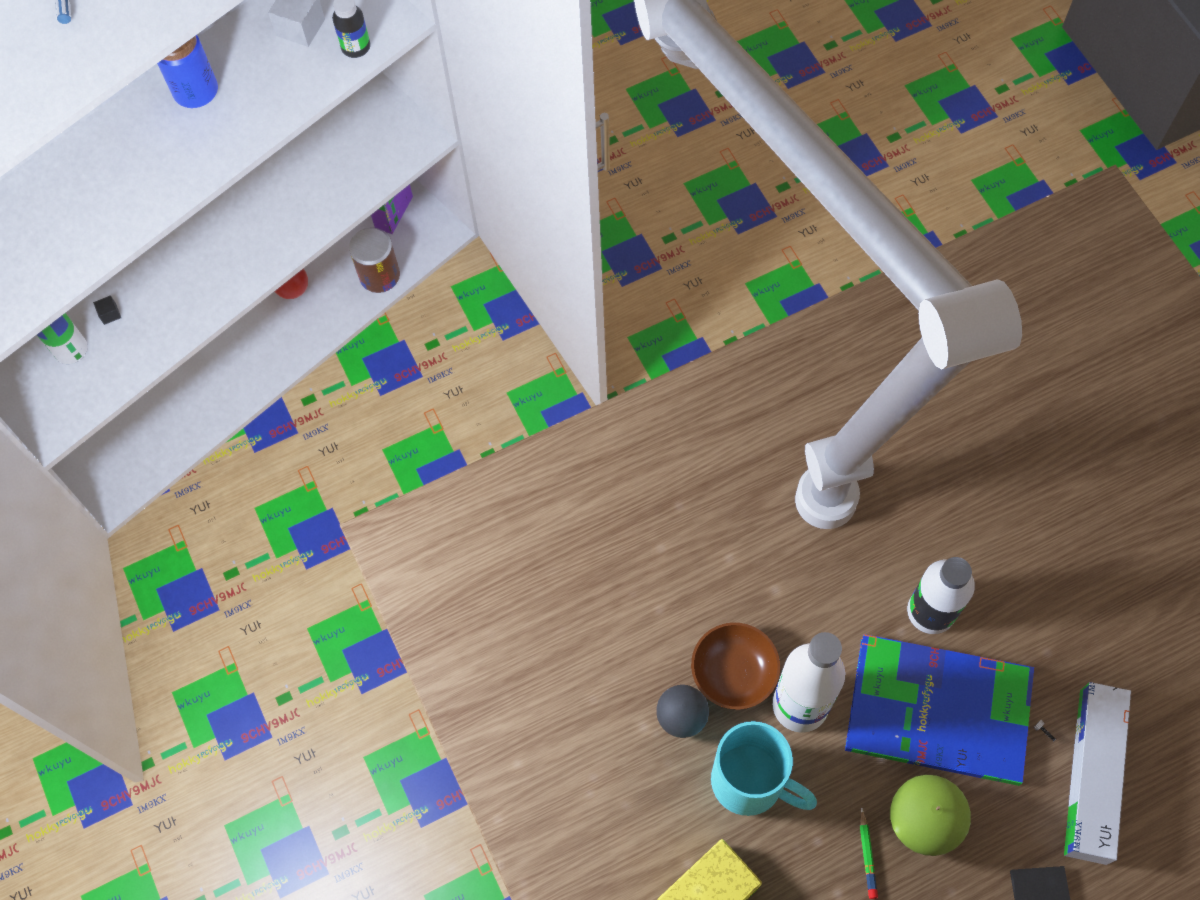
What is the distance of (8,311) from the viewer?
2.026 meters

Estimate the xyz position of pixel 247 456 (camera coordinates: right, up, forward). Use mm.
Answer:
(-607, -11, 2596)

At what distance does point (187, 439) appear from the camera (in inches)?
102.22

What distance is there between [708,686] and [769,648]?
7.7cm

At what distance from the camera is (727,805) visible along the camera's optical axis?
1.557 m

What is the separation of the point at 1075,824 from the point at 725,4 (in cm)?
190.4

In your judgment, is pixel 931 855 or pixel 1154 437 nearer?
pixel 931 855

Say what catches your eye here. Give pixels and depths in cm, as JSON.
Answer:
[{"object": "bowl", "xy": [735, 665], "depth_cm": 162.9}, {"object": "bottle", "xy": [809, 683], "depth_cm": 145.5}]

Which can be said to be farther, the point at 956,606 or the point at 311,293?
the point at 311,293

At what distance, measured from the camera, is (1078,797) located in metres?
1.534

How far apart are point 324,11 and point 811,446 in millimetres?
1095

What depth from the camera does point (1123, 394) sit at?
1.746 m

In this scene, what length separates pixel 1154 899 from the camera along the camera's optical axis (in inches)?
60.23

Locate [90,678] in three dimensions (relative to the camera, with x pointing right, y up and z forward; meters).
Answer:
(-0.756, -0.339, 2.236)

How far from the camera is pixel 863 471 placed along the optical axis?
5.155 feet

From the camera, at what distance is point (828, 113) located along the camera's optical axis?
2.840 m

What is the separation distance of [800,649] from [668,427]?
0.363 meters

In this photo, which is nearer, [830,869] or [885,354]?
[830,869]
